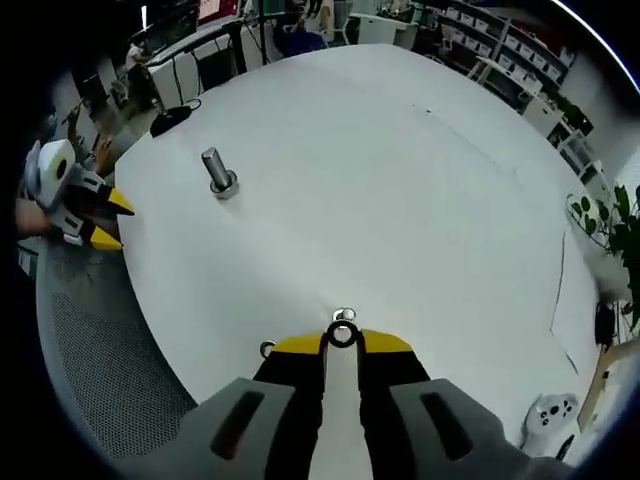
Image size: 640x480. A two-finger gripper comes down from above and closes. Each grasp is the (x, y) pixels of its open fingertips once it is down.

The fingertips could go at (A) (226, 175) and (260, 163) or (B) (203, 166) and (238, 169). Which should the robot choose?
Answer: B

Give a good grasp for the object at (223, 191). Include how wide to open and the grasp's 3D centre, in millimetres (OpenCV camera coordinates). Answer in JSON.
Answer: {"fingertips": [[202, 177], [233, 164]], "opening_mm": 41, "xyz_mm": [-132, -78, 209]}

